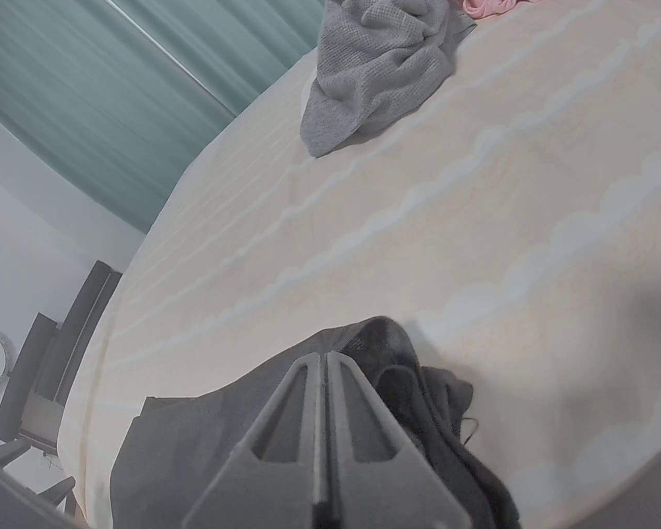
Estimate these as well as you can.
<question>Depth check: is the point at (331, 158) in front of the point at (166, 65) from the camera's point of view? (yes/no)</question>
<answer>yes</answer>
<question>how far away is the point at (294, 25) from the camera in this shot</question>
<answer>1.001 m</answer>
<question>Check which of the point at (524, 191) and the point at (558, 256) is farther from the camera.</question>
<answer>the point at (524, 191)</answer>
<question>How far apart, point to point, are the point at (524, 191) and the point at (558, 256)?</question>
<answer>0.039 m</answer>
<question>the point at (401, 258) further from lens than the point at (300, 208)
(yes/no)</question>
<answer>no</answer>
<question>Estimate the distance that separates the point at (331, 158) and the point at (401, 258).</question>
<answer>0.153 m</answer>
